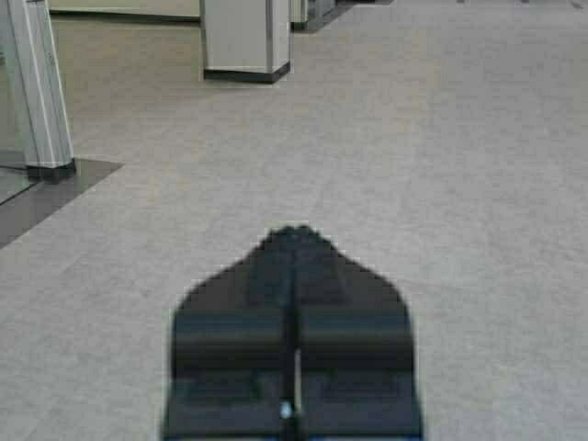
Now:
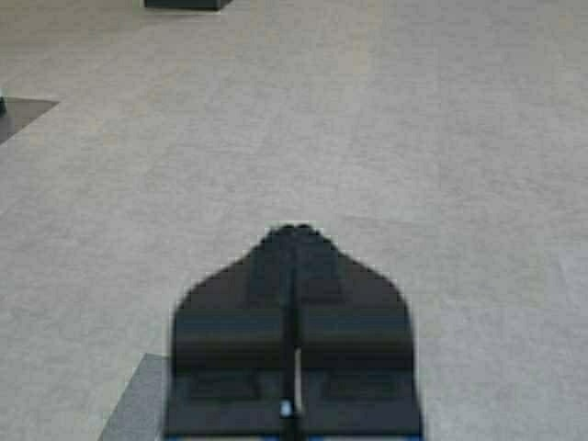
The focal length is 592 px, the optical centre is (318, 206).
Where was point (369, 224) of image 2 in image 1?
[420, 288]
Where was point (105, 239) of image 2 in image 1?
[165, 292]
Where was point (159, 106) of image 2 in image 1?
[217, 170]
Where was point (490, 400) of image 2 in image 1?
out of view
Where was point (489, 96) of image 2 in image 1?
[536, 169]
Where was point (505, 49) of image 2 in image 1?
[552, 124]
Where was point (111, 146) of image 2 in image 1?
[172, 206]
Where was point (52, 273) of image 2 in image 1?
[116, 322]
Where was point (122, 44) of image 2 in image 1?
[183, 112]
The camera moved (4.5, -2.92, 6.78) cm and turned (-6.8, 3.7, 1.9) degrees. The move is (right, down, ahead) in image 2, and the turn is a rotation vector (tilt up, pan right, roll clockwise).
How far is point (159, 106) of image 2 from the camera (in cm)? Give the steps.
In image 1: (217, 170)
Lens distortion: small
With the camera's turn undone = (217, 170) rotated by (6.8, -3.7, -1.9) degrees = (173, 102)
Parallax in x = 173 − 159 = 14 px
Pixels from centre = 173 − 318 = -145 px
Depth = (focal length × move right − pixels from centre × move ahead) / parallax = (592 × 4.5 − (-145) × 6.78) / 14 = (2664 − (-983.1)) / 14 = 3647.1 / 14 = 260.5 cm
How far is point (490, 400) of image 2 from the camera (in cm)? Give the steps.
In image 1: out of view, so can't triangulate
Estimated depth ≈ 126.0 cm
